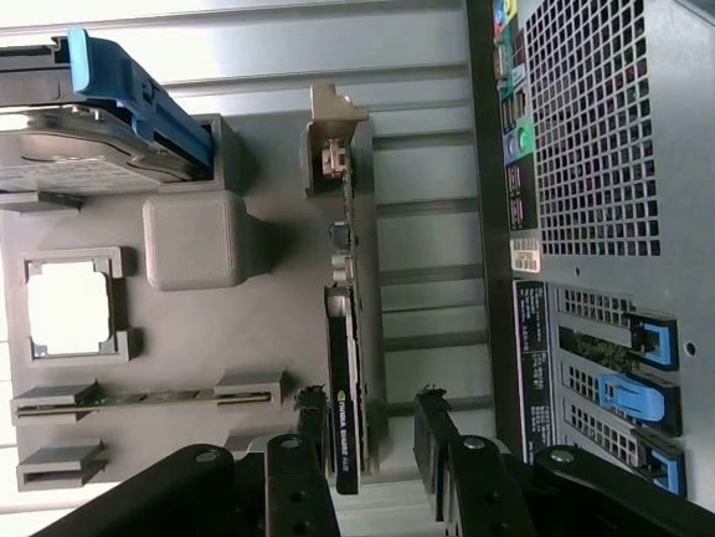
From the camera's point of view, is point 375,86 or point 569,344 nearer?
point 569,344

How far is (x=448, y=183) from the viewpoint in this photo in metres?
0.290

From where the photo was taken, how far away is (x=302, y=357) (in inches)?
11.22

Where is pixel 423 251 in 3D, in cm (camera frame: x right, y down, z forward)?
(3.9, -1.0, 29.1)

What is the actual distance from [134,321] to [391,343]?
0.494ft

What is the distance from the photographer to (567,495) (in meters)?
0.095

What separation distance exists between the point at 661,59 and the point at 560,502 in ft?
0.413

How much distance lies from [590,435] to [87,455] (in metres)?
0.267

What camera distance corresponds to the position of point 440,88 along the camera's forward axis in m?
0.288

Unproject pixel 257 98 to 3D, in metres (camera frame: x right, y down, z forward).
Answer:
(-0.059, -0.100, 0.285)

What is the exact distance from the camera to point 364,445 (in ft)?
0.704

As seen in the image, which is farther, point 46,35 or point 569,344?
point 46,35

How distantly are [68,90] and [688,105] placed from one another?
168mm

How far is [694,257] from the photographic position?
0.137 m

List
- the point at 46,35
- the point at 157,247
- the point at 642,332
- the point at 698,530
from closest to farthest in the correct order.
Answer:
1. the point at 698,530
2. the point at 157,247
3. the point at 642,332
4. the point at 46,35

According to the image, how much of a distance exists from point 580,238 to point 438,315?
0.362ft

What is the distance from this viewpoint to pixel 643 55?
5.89 inches

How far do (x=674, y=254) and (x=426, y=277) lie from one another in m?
0.157

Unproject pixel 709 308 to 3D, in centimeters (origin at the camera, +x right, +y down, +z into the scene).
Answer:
(9.5, 1.1, 13.3)

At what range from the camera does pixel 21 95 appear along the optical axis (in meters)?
0.128

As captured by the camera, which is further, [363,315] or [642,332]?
[363,315]

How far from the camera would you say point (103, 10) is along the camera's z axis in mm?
281

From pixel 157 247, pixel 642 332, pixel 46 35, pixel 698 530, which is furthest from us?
pixel 46 35
